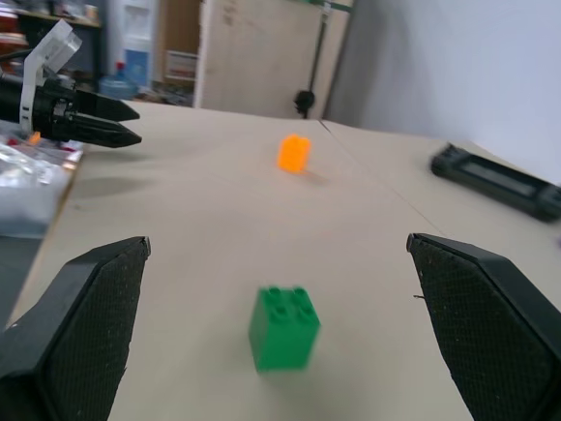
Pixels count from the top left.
[request] What is the distance between the spot at pixel (x=456, y=361) and the green cube at (x=284, y=329), measured point to point, in inches? A rough figure will do. Say it as you would aloud.
[reply] five inches
[request] If you stretched a string from the spot at pixel (x=126, y=250) straight to the orange cube at (x=292, y=151), how long would it be, in inches? A rough figure will do. Say it as you would aloud.
[reply] seventeen inches
[request] Which one is closer to the lens, the spot at pixel (x=548, y=223) or the green cube at (x=284, y=329), in this image?
[reply] the green cube at (x=284, y=329)
[request] the spot at pixel (x=553, y=315) or the orange cube at (x=292, y=151) nearer to camera
[reply] the spot at pixel (x=553, y=315)
[request] How far away does the spot at pixel (x=456, y=361) sit from the point where this was shot, in inches? A rough figure will do. Say it as you would aloud.
[reply] three inches
[request] Which is closest to the camera between the spot at pixel (x=103, y=140) and the spot at pixel (x=511, y=346)?
[reply] the spot at pixel (x=511, y=346)
